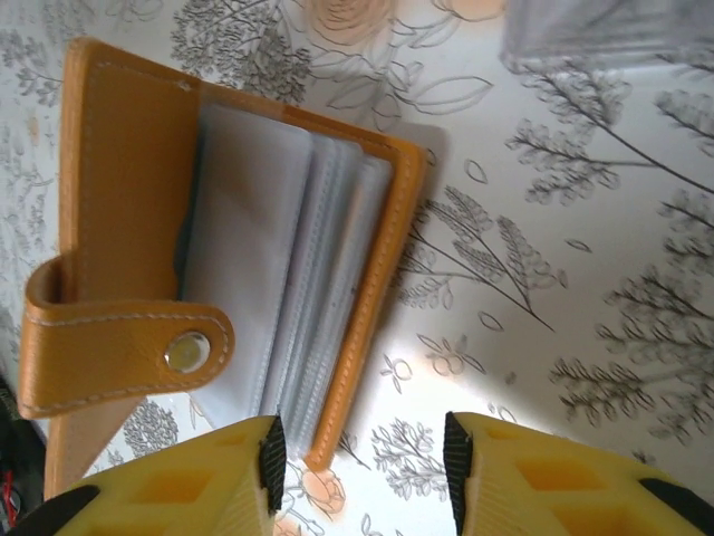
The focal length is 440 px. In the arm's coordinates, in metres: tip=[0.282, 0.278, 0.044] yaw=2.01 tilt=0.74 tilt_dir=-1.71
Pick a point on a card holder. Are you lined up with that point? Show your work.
Card holder: at (134, 168)
Spot straight below the gripper: (435, 391)
Offset right in the image ≈ -0.048 m
Offset up in the image ≈ 0.059 m
Image right, in the arm's axes = (cos(yaw), sin(yaw)) = (cos(2.01), sin(2.01)) = (-0.425, 0.905)
Image up, in the arm's axes = (-sin(yaw), cos(yaw)) = (-0.905, -0.425)
Move = offset right × image right + offset up × image up = -0.048 × (-0.425, 0.905) + 0.059 × (-0.905, -0.425) = (-0.033, -0.069) m
Target = tip + move = (0.282, 0.278) + (-0.033, -0.069) = (0.249, 0.209) m
Distance to move = √((-0.033)² + (-0.069)²) = 0.076 m
Lined up (within 0.02 m)? 0.076 ≥ 0.02, so no
